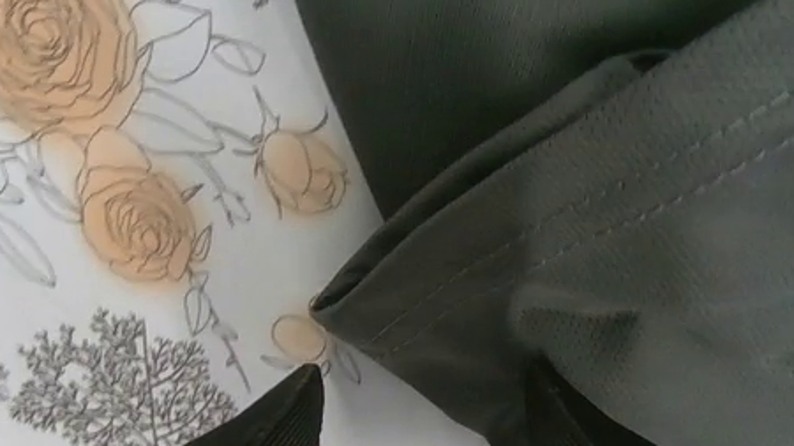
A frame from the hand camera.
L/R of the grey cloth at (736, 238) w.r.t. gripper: Right
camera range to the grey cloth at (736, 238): 11.5 centimetres
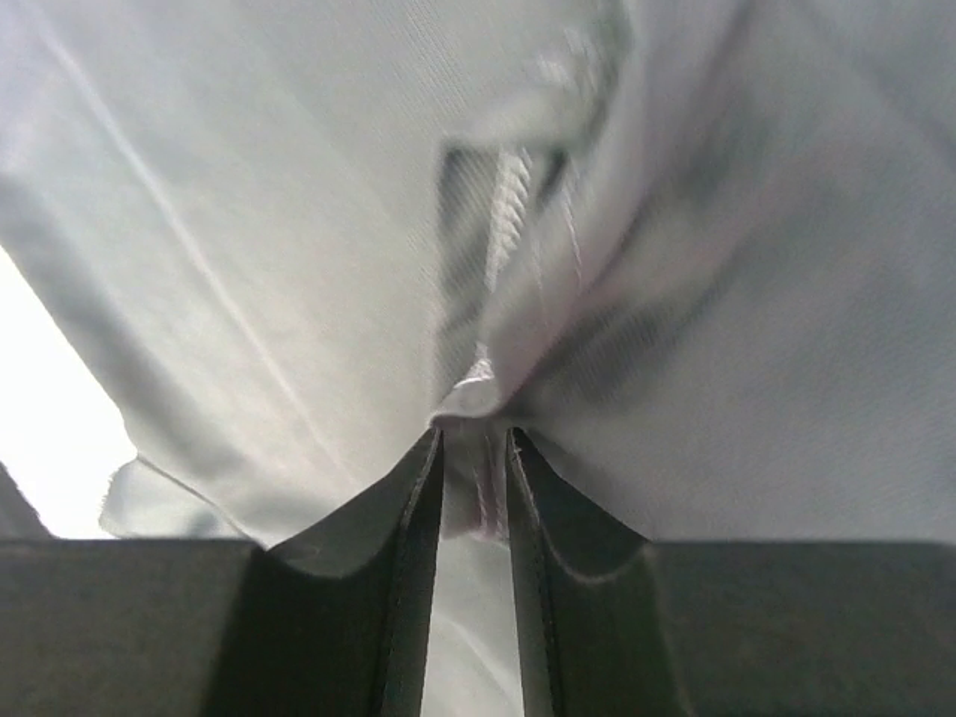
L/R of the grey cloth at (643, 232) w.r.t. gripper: Right
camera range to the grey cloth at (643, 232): 12.1 centimetres
